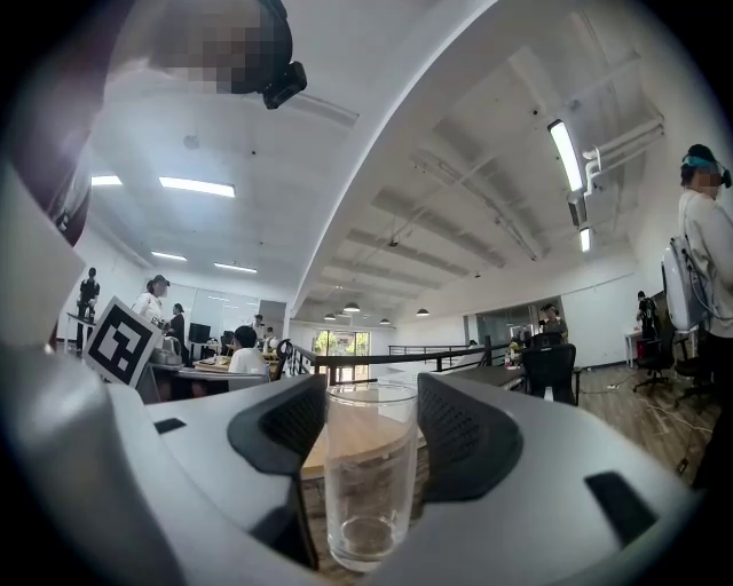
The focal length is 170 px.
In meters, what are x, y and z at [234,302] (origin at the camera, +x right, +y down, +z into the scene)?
(-4.352, 0.364, 4.717)

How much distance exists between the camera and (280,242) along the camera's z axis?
4.337 metres

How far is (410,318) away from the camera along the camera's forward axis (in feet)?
25.599

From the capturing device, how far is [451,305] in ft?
20.862

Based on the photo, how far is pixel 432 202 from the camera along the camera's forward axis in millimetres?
2836

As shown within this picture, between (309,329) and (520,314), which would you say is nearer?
(520,314)

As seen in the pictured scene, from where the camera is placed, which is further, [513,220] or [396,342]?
[396,342]

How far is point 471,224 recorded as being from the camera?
346.2cm

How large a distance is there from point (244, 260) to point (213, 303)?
1766 mm

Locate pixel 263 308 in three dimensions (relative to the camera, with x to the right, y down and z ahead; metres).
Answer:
(-3.510, 0.563, 5.185)

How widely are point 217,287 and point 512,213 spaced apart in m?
7.955

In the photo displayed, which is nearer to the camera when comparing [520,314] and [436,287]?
[520,314]

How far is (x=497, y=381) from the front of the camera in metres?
1.320

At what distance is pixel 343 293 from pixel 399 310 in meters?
2.844

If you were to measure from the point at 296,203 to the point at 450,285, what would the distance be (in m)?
5.968

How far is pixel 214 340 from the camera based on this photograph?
3.942 metres

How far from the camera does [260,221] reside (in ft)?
11.449

